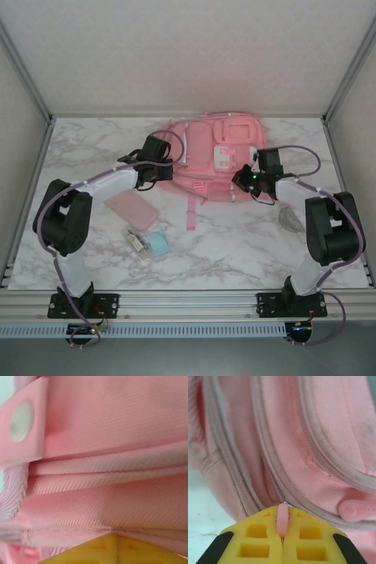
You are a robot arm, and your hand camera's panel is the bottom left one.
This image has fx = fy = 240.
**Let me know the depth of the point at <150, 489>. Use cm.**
Depth: 8.5 centimetres.

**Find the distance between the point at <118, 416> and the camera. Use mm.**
It's 88 millimetres away.

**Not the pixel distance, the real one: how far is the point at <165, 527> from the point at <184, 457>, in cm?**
2.5 centimetres

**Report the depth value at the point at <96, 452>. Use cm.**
Close to 9.5 centimetres.

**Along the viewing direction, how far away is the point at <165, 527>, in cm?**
Roughly 8.1 centimetres.

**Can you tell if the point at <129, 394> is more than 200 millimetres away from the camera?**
No.

